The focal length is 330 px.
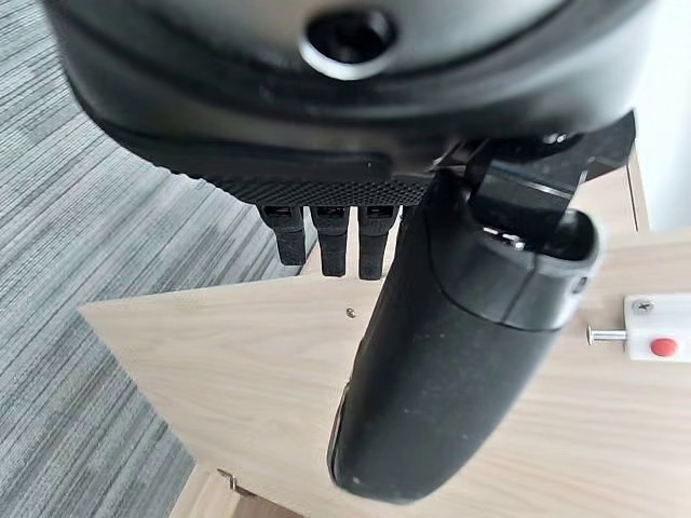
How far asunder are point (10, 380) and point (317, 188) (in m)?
0.807

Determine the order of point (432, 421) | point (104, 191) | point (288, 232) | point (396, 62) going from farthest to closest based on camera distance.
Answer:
1. point (104, 191)
2. point (288, 232)
3. point (432, 421)
4. point (396, 62)

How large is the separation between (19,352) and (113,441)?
255 millimetres

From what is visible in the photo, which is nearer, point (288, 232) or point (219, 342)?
point (288, 232)

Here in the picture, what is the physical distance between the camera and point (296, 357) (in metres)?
0.397

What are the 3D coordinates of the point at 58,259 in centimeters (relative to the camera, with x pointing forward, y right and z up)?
(64.4, -59.5, 2.4)

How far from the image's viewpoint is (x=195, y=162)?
5.9 cm

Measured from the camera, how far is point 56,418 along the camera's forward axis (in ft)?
2.032

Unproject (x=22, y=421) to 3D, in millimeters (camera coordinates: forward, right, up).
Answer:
(576, -607, -269)

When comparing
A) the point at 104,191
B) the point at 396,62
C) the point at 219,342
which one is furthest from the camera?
the point at 104,191

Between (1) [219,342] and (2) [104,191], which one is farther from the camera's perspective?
(2) [104,191]

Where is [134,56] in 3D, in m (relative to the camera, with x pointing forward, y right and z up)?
(0.045, -0.031, 0.030)

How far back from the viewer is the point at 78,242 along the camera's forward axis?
2.190 ft

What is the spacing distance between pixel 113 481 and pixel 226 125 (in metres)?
0.921

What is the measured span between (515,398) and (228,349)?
0.472 m

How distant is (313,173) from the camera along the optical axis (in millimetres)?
59

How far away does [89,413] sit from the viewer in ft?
2.162

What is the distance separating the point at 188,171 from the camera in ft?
0.207

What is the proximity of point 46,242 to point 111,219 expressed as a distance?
0.120 metres

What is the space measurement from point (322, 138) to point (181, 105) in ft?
0.071

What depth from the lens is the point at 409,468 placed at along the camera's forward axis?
7.3cm

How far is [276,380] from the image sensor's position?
449mm

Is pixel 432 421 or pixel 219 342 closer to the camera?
pixel 432 421
